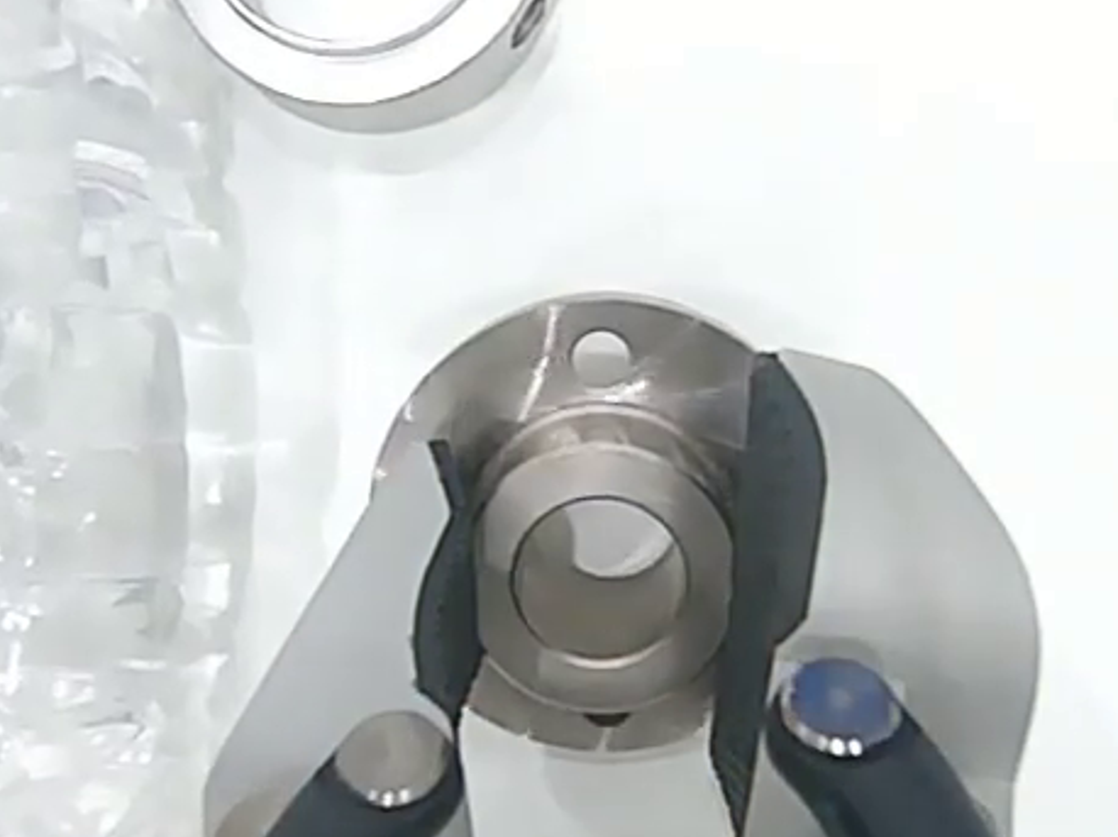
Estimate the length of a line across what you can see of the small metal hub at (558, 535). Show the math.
Physical size ≈ 4.8 cm
Edge pixels: (537, 739), (583, 297)
Apparent size = √((583 − 537)² + (739 − 297)²) = 444 px
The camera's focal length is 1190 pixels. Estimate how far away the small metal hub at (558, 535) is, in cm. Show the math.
Depth = focal length × physical size / apparent size = 1190 × 4.8 / 444 = 12.9 cm
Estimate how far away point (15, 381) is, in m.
0.130
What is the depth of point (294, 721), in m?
0.094
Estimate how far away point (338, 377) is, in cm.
15.6
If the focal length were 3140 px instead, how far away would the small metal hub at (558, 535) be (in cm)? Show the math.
Depth = focal length × physical size / apparent size = 3140 × 4.8 / 444 = 33.9 cm
